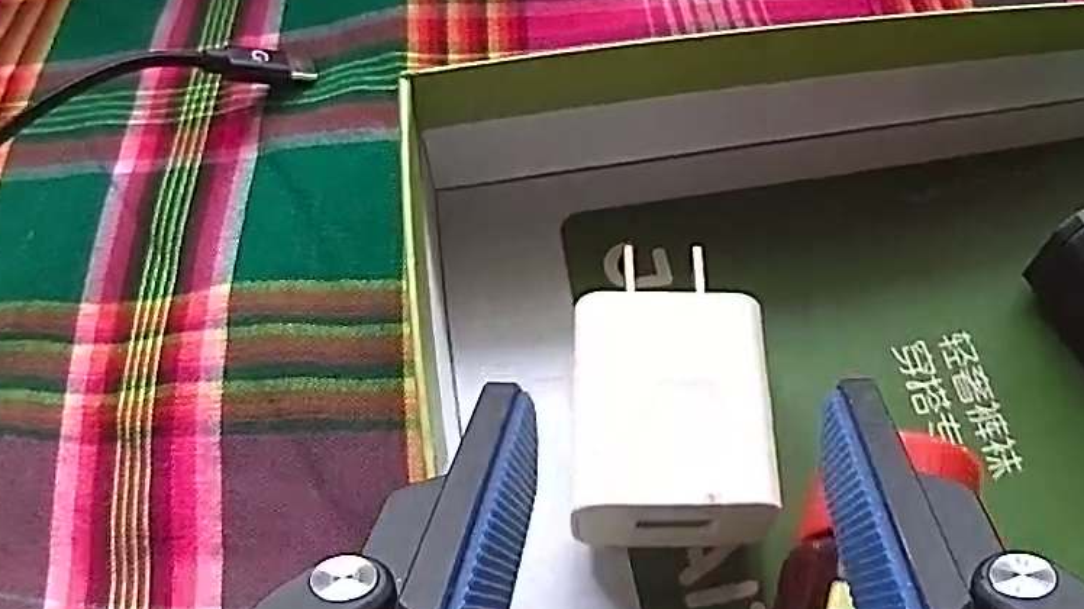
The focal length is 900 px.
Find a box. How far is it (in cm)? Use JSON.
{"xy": [862, 168], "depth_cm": 20.1}
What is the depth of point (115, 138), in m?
0.193
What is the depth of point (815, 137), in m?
0.197
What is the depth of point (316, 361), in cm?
16.0
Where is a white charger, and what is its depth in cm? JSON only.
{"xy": [677, 457], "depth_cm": 13.3}
